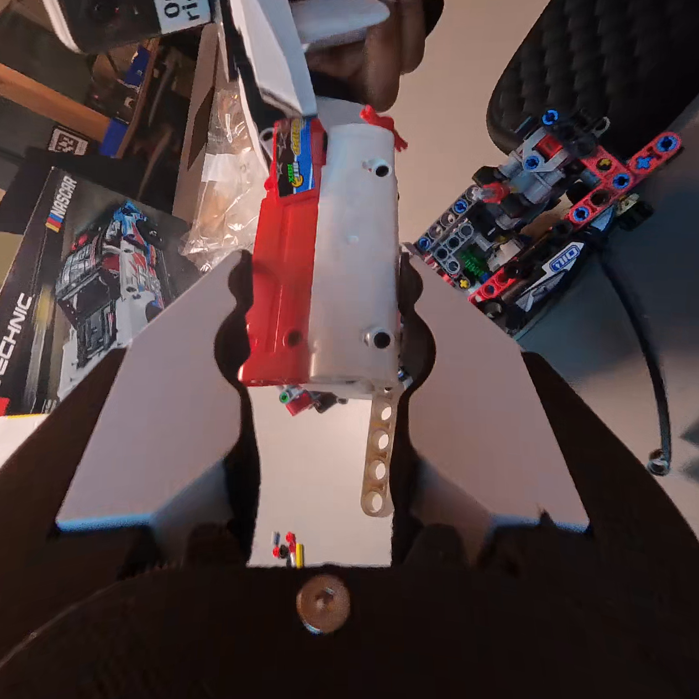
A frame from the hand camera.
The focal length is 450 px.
Range to the set box @ (66, 302) (inches)?

21.7

How far away does the surface at (229, 682) sit from the point where this was shot (inches)?

1.9

Next, the distance between the surface at (229, 682) and the set box @ (66, 302). Report lengths in inches.

24.6

Looking at this photo, what's the depth of the surface at (74, 493) (inches)?

2.6

How far is the surface at (74, 493) away from the surface at (570, 306) (inches)?

9.8

Compare the depth of the surface at (570, 306) and the surface at (106, 93); which is closer to the camera?

surface at (570, 306)

Distance of the surface at (89, 380) from the lens (inches)?

3.3

Work out how far the surface at (606, 92) is from the camera's viewpoint. Report lengths in inches.

9.3

